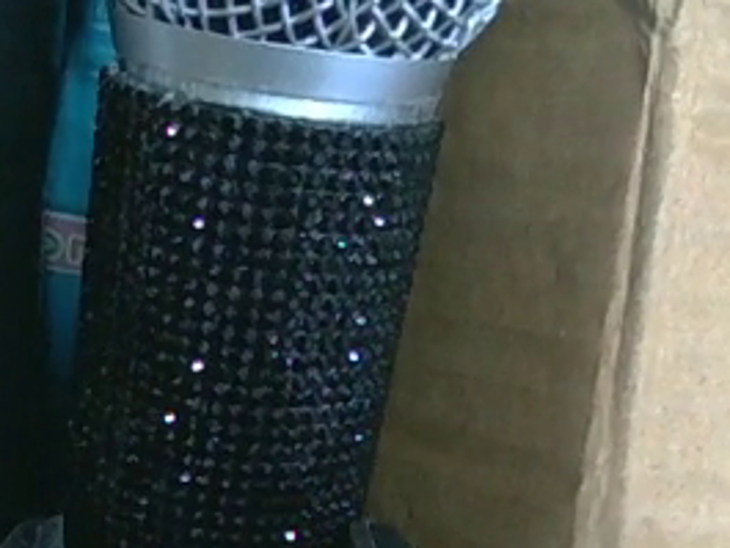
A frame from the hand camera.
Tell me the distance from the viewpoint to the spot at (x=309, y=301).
4.7in
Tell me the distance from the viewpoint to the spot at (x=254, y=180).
4.5in
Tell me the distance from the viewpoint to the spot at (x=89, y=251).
4.8in
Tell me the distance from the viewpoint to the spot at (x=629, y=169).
5.0in
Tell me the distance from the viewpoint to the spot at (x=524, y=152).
5.2in
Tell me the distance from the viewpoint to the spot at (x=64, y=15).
4.9in
